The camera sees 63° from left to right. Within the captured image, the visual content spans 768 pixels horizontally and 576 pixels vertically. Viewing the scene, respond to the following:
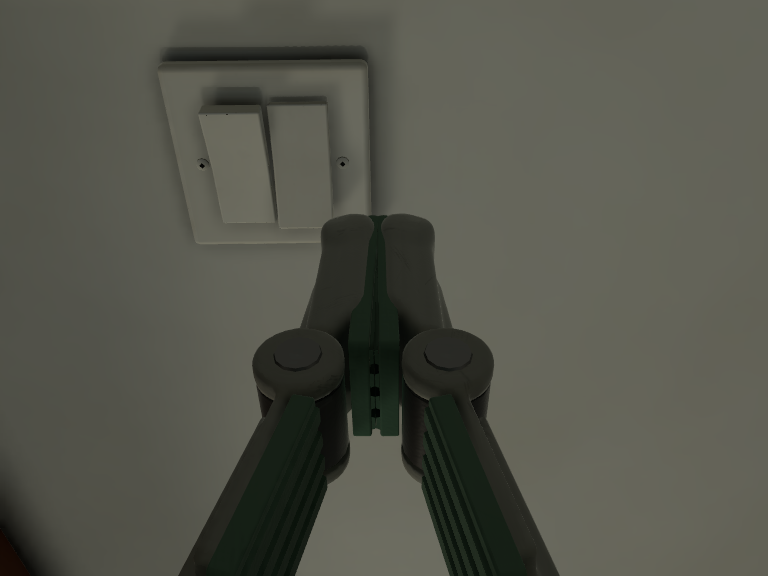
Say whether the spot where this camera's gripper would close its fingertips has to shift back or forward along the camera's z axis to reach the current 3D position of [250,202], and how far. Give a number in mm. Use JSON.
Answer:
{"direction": "forward", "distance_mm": 147}

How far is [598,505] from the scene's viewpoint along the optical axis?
17.49 inches

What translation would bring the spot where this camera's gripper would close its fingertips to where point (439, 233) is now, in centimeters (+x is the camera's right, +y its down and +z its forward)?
(2.9, -2.8, 17.3)

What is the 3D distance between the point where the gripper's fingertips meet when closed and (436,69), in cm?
15.8

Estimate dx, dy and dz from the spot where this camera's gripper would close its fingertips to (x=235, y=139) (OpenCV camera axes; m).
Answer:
(-0.061, -0.063, 0.125)

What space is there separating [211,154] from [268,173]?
0.082ft

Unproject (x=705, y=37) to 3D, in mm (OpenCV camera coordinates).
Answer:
(132, -102, 255)

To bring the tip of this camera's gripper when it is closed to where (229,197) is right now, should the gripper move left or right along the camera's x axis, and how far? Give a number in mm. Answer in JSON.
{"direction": "left", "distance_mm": 68}

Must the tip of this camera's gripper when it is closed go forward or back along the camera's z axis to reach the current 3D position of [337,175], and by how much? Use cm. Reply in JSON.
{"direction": "forward", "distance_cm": 14.4}

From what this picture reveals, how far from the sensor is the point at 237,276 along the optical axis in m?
0.32

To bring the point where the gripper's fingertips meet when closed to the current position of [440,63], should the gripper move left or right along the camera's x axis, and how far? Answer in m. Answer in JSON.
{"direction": "right", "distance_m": 0.025}

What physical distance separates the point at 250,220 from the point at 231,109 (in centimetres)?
5.4

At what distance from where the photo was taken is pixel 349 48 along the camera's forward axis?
25.7cm

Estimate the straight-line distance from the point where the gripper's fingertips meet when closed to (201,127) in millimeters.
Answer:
157

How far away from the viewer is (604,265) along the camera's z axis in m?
0.32

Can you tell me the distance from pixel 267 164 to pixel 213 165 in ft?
0.08

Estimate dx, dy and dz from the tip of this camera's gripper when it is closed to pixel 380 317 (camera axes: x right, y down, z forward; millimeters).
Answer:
(1, 4, -26)

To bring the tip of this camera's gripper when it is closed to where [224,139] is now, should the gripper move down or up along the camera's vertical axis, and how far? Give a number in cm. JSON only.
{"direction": "up", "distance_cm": 6.3}

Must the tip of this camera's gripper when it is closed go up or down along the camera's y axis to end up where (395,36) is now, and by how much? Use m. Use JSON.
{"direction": "up", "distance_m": 0.104}

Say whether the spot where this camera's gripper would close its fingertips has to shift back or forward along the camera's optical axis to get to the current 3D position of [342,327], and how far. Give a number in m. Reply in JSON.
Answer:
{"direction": "back", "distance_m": 0.025}
